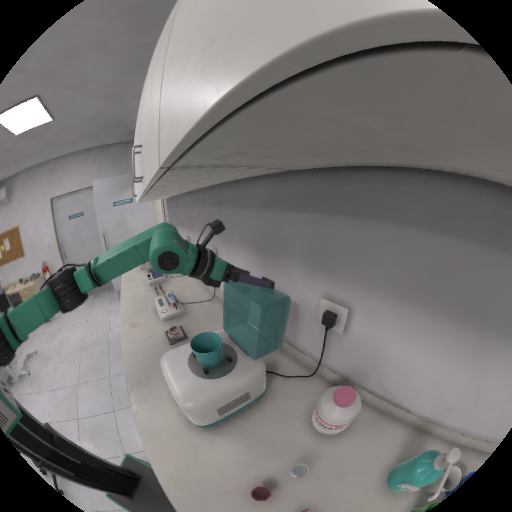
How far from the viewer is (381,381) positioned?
335 millimetres

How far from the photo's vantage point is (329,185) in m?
0.368

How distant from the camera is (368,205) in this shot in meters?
0.310

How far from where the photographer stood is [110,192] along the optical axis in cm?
214.0

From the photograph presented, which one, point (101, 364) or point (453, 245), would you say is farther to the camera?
point (101, 364)

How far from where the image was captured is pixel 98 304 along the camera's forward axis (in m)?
2.395

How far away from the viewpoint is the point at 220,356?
413 mm

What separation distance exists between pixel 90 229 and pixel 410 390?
4.167 meters

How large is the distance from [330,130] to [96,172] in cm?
382.9

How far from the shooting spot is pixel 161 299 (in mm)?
970

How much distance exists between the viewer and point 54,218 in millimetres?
1889

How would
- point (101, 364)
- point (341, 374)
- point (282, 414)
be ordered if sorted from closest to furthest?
point (282, 414) → point (341, 374) → point (101, 364)

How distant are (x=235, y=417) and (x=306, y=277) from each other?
462mm

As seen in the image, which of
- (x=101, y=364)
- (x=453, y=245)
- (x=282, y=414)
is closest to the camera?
(x=453, y=245)

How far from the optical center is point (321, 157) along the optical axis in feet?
0.840

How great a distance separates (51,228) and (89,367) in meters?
2.601

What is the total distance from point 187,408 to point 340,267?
0.482 metres

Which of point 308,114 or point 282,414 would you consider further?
point 282,414

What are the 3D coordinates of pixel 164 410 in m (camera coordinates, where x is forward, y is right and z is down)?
(0.384, -0.283, 0.478)

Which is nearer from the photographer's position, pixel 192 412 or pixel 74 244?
pixel 192 412

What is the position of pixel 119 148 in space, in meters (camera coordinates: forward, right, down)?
(2.342, -2.495, -1.965)

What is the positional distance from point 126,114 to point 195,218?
7.034ft

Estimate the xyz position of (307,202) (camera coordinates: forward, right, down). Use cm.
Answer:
(42.9, 12.6, -13.1)
